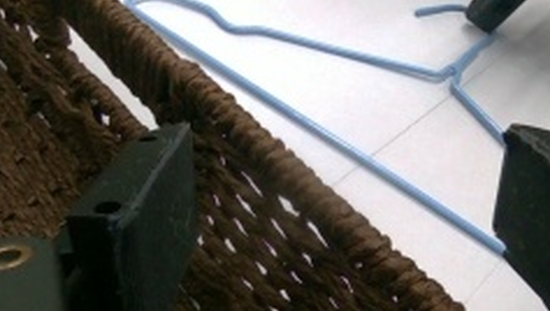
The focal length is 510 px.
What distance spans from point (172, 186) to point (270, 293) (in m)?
0.074

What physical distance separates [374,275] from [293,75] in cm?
22.6

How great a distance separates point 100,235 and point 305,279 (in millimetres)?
79

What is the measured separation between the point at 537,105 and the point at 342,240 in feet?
0.917

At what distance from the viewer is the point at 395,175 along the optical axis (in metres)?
0.280

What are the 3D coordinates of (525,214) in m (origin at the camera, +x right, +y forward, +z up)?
(0.051, 0.098, -0.012)

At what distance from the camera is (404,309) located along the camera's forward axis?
11.2cm

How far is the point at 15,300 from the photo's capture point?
66 millimetres

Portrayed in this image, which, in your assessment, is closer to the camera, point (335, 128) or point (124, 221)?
point (124, 221)

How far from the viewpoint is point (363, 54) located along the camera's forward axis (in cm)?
34.5

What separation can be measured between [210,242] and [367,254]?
77 mm

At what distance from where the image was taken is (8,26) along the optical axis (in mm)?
250

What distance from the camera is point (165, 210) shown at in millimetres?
93

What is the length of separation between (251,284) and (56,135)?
155mm

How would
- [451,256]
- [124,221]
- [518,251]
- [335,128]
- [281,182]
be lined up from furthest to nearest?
[335,128], [451,256], [281,182], [518,251], [124,221]

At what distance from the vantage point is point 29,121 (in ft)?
0.901

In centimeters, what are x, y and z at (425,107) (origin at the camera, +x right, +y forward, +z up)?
(9.8, 32.3, 3.1)

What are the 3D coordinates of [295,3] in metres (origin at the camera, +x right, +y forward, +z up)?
(0.016, 0.377, 0.109)

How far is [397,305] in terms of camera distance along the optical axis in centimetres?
11.3

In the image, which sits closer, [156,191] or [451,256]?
[156,191]

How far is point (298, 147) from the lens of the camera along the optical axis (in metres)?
0.288

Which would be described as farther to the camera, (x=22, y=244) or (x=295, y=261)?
(x=295, y=261)

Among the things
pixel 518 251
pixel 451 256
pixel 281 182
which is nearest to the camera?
pixel 518 251
